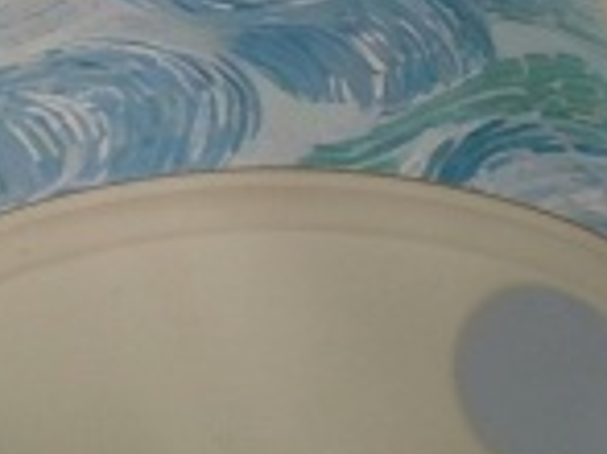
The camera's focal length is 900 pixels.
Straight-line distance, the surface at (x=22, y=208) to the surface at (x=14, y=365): 14 millimetres.
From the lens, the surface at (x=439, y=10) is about 89 millimetres away.
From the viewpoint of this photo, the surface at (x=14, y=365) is 68 millimetres away.
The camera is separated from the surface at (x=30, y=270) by 71 millimetres.
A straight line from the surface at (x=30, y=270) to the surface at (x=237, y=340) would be 18 millimetres long.
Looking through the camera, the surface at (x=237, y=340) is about 70 millimetres away.
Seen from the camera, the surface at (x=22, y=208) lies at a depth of 74 millimetres.
